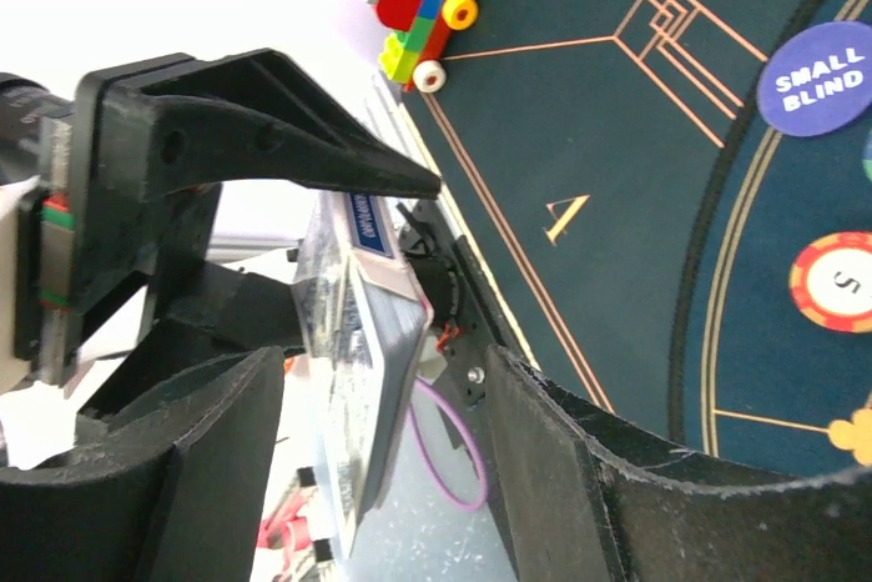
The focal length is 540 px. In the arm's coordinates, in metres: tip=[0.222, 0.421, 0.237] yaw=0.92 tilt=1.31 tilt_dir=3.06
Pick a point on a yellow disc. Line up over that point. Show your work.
Yellow disc: at (454, 19)
Where the gripper would land: (378, 385)
Offset right in the picture: about -0.220 m (as if seen from straight overhead; perspective puts the point's pixel right of the landing spot)
Offset up in the picture: about 0.299 m
Picture right, in the arm's axes = (cos(yaw), sin(yaw)) = (cos(0.92), sin(0.92)) = (0.606, 0.796)
Picture up, in the arm's axes = (-sin(yaw), cos(yaw)) = (-0.796, 0.606)
Move = offset right * picture right + offset up * picture up = -0.220 * (0.606, 0.796) + 0.299 * (-0.796, 0.606) = (-0.371, 0.006) m
Goal = tip + move = (0.222, 0.421) + (-0.371, 0.006) = (-0.149, 0.427) m
Distance to move = sqrt((-0.371)^2 + 0.006^2) = 0.371 m
Already lined up (within 0.02 m)? 0.371 >= 0.02, so no
